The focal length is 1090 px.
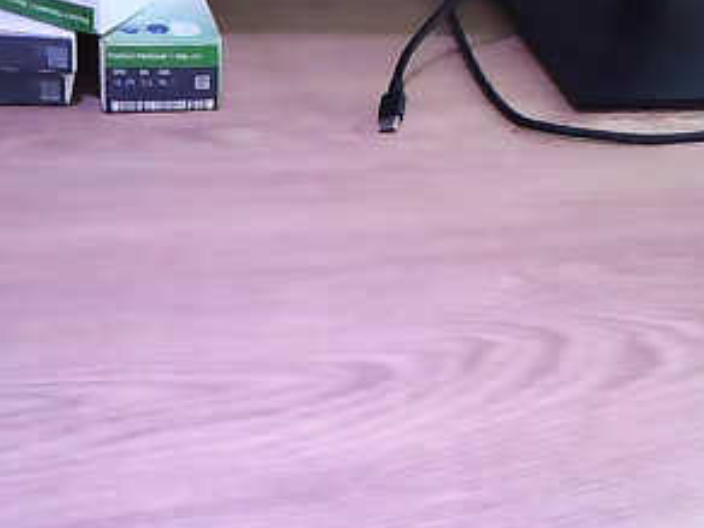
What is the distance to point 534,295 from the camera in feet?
1.245

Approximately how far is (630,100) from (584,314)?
16.7cm

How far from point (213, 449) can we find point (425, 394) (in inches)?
2.71

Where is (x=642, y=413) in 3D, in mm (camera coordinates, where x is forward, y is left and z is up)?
(332, -89, -46)

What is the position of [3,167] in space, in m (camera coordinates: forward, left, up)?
(0.419, 0.132, 0.036)

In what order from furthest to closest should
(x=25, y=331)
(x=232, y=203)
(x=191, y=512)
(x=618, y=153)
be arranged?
1. (x=618, y=153)
2. (x=232, y=203)
3. (x=25, y=331)
4. (x=191, y=512)

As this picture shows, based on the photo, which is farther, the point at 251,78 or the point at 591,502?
the point at 251,78

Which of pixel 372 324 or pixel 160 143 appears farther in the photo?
pixel 160 143

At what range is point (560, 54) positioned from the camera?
53.7 centimetres

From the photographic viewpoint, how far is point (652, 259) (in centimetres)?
40.6

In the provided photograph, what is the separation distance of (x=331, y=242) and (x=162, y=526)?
148mm

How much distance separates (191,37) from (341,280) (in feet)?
0.467

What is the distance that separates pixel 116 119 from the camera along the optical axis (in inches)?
18.14

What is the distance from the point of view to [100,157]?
432 millimetres

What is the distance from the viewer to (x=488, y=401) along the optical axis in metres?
0.330

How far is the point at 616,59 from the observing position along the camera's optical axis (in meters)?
0.536

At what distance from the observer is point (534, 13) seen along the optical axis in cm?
57.5

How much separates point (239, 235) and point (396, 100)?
0.120 meters

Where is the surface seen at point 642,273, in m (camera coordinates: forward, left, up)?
(0.397, -0.105, -0.004)

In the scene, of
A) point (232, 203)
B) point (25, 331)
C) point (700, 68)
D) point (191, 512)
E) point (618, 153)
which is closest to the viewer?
point (191, 512)

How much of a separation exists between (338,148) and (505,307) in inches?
4.75

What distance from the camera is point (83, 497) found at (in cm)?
28.2

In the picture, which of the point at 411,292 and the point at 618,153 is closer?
the point at 411,292
